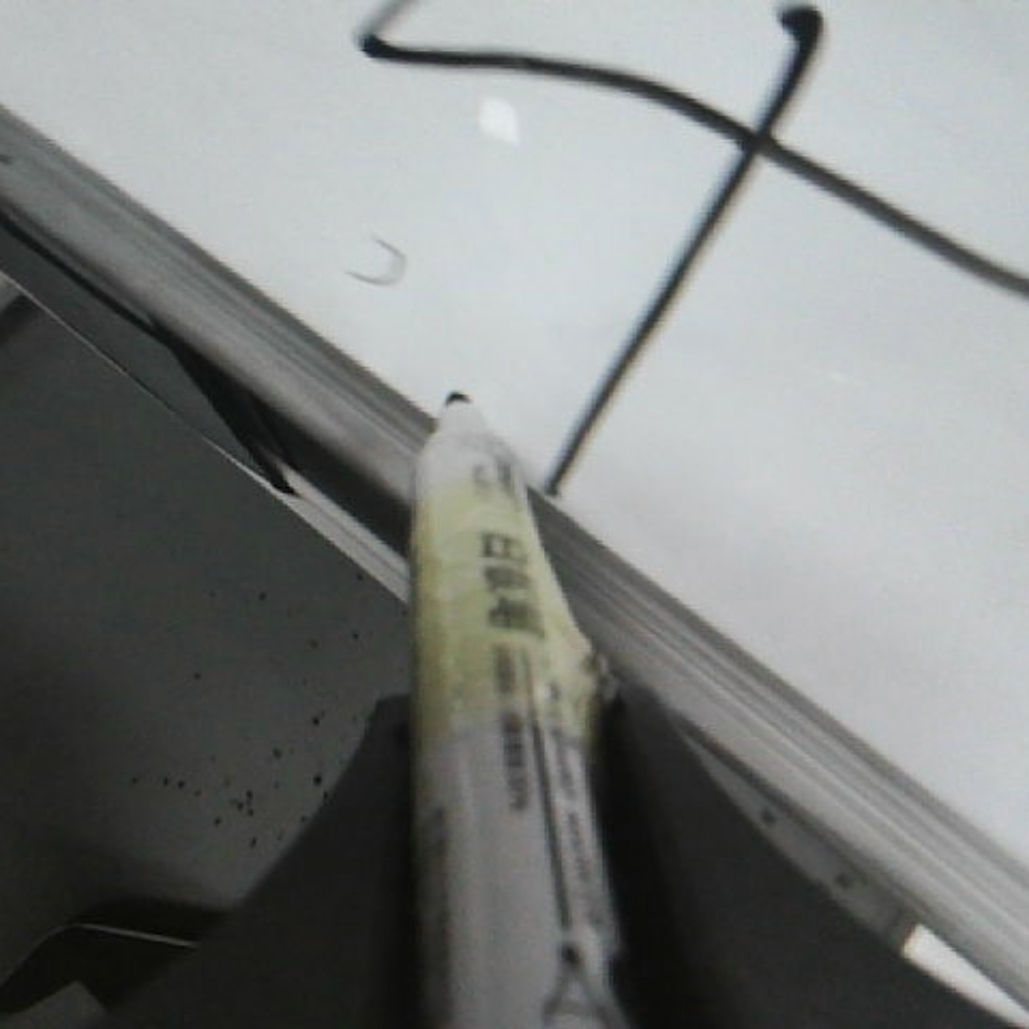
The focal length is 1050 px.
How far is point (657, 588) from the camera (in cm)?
19.8
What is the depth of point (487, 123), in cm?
19.4
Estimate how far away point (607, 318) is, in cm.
19.2
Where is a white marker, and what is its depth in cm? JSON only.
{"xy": [517, 920], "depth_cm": 7.9}
